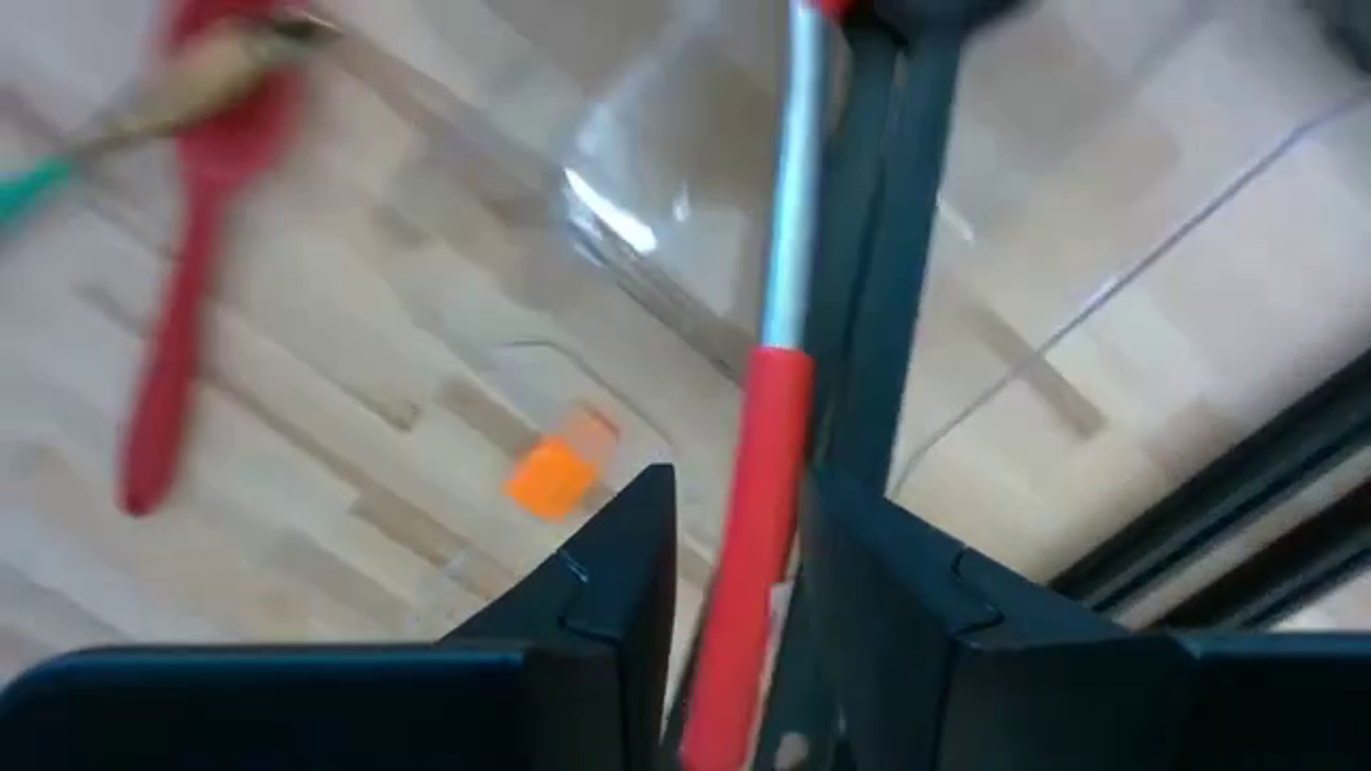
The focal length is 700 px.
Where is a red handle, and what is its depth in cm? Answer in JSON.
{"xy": [767, 463], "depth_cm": 18.8}
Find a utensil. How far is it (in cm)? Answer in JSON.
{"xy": [230, 146], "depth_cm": 26.9}
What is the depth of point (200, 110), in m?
0.261
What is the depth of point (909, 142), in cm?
20.5
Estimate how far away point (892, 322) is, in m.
0.202
